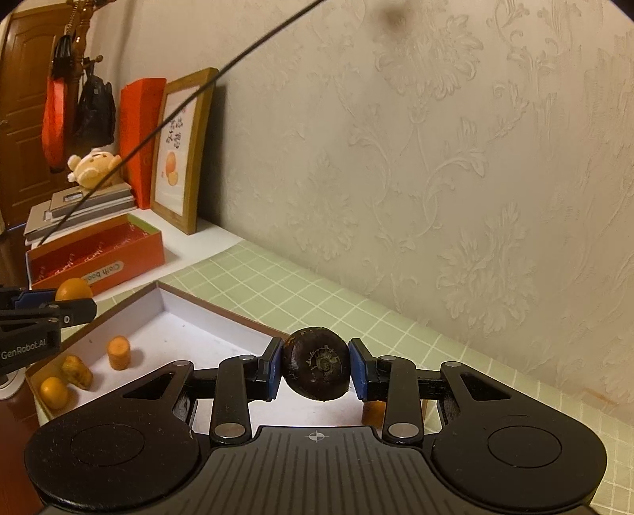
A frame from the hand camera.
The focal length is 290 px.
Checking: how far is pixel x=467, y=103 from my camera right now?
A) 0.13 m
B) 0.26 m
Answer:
B)
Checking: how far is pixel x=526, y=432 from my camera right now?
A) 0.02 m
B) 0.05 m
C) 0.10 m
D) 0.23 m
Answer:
B)
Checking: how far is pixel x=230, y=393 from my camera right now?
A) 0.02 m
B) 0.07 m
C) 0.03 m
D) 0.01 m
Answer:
B)
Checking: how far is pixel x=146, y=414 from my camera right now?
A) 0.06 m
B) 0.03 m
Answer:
A)
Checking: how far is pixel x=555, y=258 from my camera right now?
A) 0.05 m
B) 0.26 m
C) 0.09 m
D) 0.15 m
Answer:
B)
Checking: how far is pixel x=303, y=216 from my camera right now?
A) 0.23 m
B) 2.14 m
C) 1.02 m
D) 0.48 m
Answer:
D)
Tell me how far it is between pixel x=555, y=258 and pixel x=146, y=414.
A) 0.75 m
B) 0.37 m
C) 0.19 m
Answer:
B)
